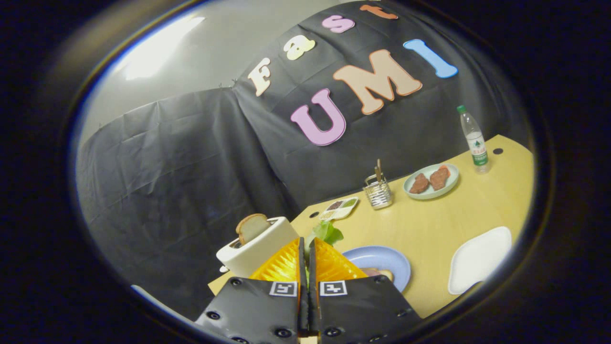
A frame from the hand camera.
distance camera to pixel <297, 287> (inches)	2.4
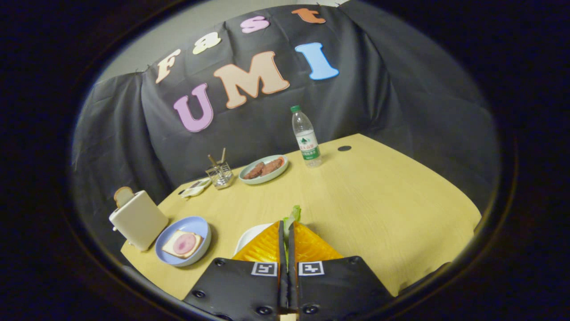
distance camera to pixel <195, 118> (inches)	30.7
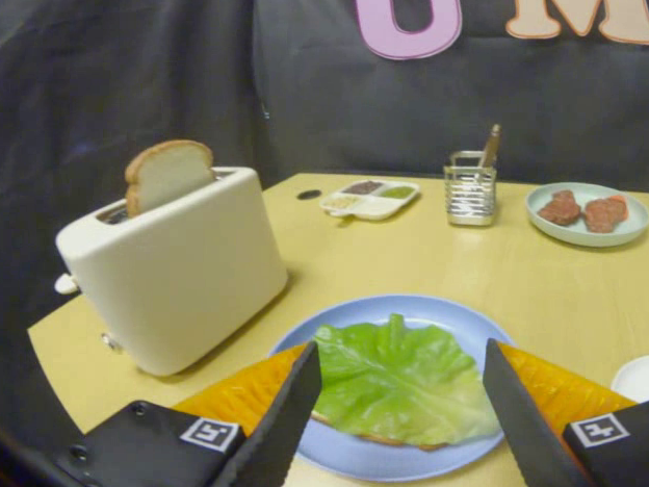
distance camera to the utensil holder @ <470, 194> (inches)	20.0
